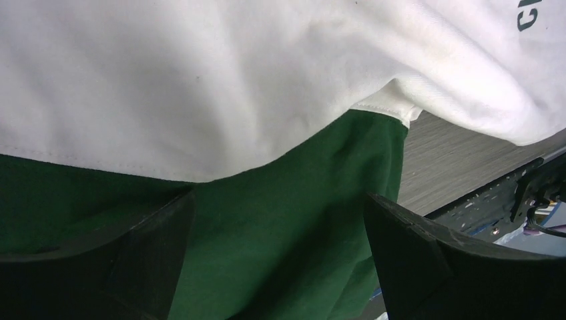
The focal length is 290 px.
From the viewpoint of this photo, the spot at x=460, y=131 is 24.0 centimeters away.
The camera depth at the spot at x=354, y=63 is 15.3 centimeters.
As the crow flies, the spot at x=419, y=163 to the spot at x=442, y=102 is 6.2 centimeters.
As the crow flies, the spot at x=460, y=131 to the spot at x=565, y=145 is 24.0 centimeters.
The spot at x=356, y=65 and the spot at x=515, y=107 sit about 15.6 centimeters from each other.
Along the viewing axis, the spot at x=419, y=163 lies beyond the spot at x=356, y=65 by 7.9 centimeters.
